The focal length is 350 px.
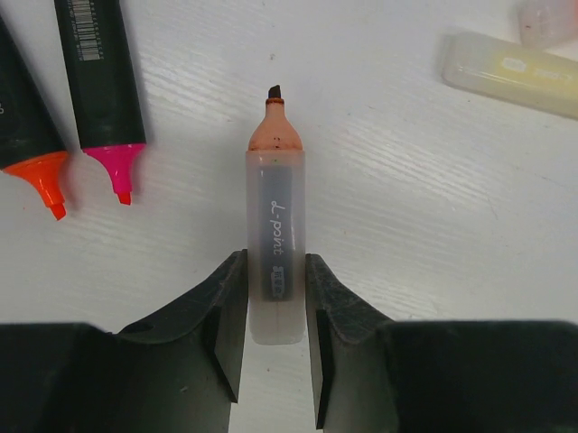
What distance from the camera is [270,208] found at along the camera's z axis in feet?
0.427

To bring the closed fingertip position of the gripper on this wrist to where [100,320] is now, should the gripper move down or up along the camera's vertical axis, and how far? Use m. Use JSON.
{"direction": "down", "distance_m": 0.035}

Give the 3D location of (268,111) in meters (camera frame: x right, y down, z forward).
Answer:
(-0.009, -0.041, 0.131)

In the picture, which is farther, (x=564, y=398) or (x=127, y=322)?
(x=127, y=322)

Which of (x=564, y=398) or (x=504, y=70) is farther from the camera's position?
(x=504, y=70)

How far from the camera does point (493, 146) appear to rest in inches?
7.25

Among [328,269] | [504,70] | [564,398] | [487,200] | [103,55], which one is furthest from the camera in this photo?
[487,200]

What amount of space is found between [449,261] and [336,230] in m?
0.068

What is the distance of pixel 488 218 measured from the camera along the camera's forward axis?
0.634 ft

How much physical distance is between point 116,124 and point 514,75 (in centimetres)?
18.3

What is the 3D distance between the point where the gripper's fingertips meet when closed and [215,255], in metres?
0.046

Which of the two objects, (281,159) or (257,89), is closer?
(281,159)

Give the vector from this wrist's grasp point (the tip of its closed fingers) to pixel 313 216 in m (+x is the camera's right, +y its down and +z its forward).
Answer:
(0.017, -0.019, 0.033)

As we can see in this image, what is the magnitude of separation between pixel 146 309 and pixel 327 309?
13.1 cm

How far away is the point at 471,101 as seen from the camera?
0.178m

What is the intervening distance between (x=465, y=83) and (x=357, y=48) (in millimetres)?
56

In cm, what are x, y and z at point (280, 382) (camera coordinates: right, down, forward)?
(-0.6, 9.2, 20.2)

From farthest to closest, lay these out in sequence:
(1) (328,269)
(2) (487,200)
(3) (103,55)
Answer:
1. (2) (487,200)
2. (3) (103,55)
3. (1) (328,269)

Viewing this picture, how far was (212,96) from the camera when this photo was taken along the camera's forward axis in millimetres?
164

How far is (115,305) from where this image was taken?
0.182 meters

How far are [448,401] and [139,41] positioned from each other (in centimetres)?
17.7

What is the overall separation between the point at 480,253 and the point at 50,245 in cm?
22.6

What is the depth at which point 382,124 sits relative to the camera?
0.175m

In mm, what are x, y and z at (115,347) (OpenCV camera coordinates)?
(-21, 15, 41)

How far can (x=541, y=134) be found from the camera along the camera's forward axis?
186 mm

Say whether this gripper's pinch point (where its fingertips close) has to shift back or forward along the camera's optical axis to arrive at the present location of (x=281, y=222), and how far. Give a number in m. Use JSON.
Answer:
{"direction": "back", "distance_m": 0.018}

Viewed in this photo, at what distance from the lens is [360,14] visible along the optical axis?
6.42 inches
